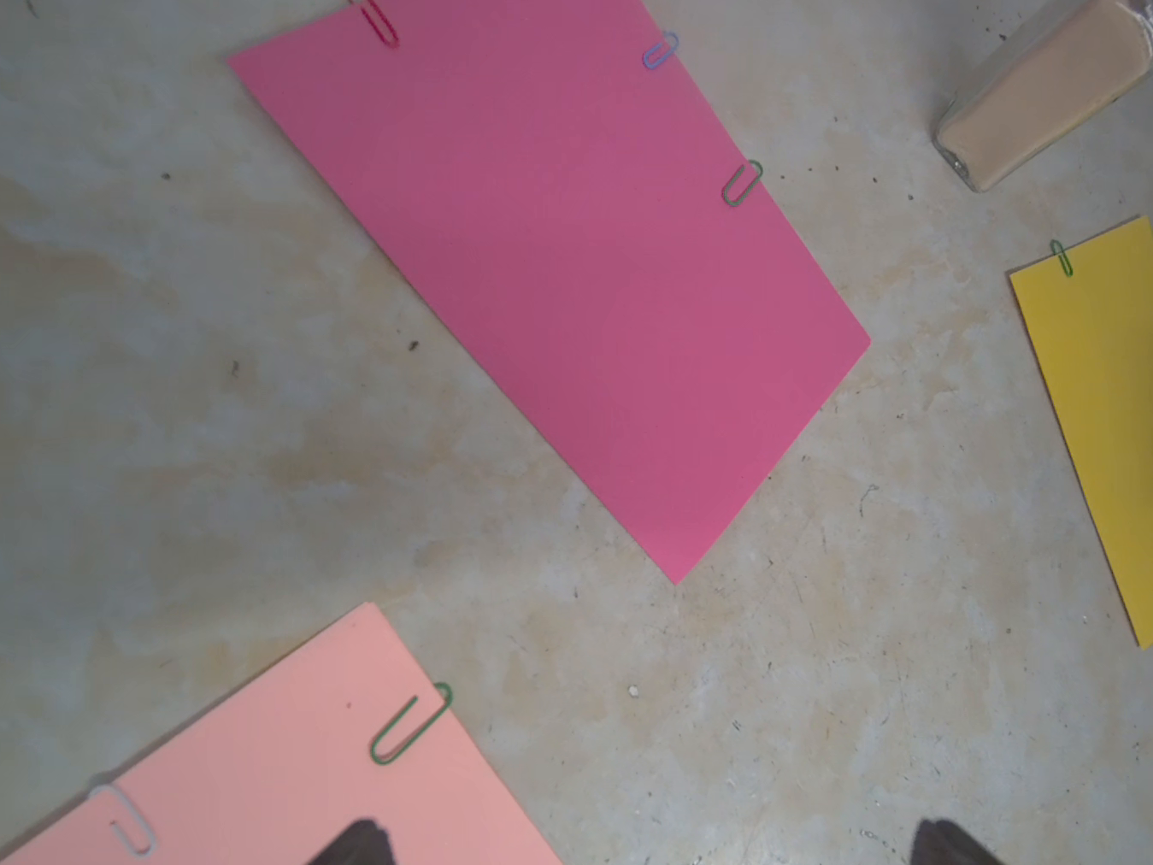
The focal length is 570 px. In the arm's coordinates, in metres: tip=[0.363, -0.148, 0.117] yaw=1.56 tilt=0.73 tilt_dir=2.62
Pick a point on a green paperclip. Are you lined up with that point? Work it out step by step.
Green paperclip: pixel (442, 686)
Going straight down, the gripper lands at: (514, 728)
Error right in the picture: about -0.023 m
Error up in the picture: about 0.014 m
Picture right, in the arm's axes = (cos(yaw), sin(yaw)) = (cos(1.56), sin(1.56)) = (0.011, 1.000)
Picture up, in the arm's axes = (-sin(yaw), cos(yaw)) = (-1.000, 0.011)
Move = error right * picture right + error up * picture up = -0.023 * (0.011, 1.000) + 0.014 * (-1.000, 0.011) = (-0.014, -0.023) m
Target = tip + move = (0.363, -0.148) + (-0.014, -0.023) = (0.349, -0.171) m
Distance to move = sqrt((-0.014)^2 + (-0.023)^2) = 0.027 m
Lined up (within 0.02 m)? 0.027 >= 0.02, so no
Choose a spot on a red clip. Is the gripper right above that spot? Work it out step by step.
Red clip: pixel (391, 38)
Going straight down, the gripper lands at: (514, 728)
Error right in the picture: about -0.048 m
Error up in the picture: about 0.214 m
Picture right, in the arm's axes = (cos(yaw), sin(yaw)) = (cos(1.56), sin(1.56)) = (0.011, 1.000)
Picture up, in the arm's axes = (-sin(yaw), cos(yaw)) = (-1.000, 0.011)
Move = error right * picture right + error up * picture up = -0.048 * (0.011, 1.000) + 0.214 * (-1.000, 0.011) = (-0.215, -0.046) m
Target = tip + move = (0.363, -0.148) + (-0.215, -0.046) = (0.148, -0.194) m
Distance to move = sqrt((-0.215)^2 + (-0.046)^2) = 0.220 m
Lined up (within 0.02 m)? 0.220 >= 0.02, so no
